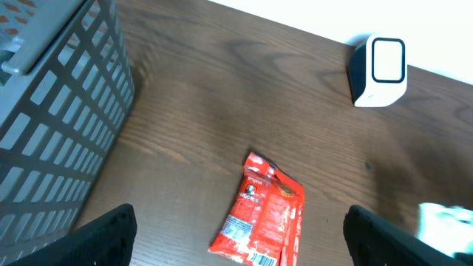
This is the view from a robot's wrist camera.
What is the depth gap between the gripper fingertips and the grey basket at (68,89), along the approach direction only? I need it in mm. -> 133 millimetres ahead.
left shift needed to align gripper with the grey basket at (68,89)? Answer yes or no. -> yes
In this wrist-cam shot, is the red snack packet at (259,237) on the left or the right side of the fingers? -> Right!
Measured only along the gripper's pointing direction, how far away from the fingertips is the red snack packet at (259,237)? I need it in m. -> 0.185 metres.
